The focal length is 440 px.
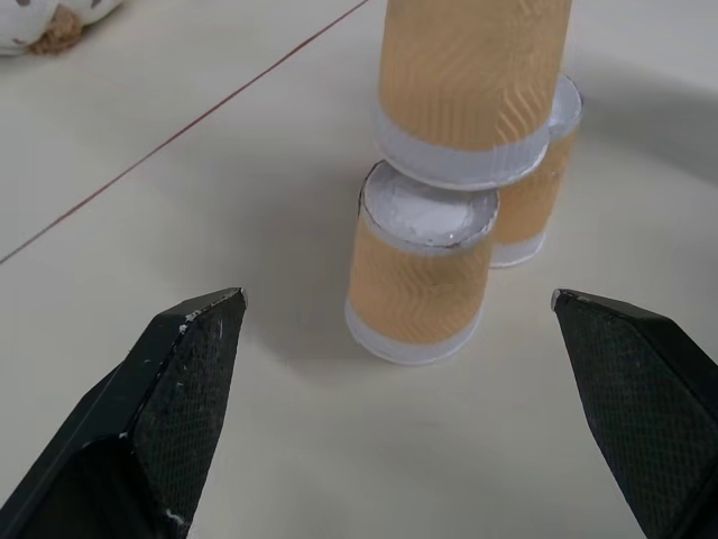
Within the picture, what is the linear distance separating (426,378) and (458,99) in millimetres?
134

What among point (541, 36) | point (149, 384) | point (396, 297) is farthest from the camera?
point (396, 297)

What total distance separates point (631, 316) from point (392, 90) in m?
0.099

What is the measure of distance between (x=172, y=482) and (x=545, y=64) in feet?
0.451

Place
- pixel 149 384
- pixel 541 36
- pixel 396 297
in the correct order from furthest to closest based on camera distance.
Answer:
pixel 396 297, pixel 541 36, pixel 149 384

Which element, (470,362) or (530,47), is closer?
(530,47)

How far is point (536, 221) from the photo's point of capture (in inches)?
8.95

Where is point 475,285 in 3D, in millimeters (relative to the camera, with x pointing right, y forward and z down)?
(49, 186, 6)

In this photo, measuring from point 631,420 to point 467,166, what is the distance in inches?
3.83

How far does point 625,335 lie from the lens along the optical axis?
0.076 m

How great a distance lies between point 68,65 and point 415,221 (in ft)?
1.170

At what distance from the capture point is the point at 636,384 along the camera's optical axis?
0.073 meters

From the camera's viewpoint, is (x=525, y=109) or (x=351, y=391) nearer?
(x=525, y=109)

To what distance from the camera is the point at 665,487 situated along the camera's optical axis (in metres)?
0.066

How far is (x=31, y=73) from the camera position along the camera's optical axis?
0.355 m

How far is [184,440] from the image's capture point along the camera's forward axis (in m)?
0.068

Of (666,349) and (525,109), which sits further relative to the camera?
(525,109)

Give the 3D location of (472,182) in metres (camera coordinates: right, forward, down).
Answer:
(0.040, 0.154, -0.031)

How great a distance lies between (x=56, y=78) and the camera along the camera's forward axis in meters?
0.351

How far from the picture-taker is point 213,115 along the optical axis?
0.316m

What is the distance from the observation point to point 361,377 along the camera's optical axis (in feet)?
0.710

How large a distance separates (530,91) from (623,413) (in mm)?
95

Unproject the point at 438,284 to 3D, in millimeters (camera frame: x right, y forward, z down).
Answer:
(31, 173, 6)
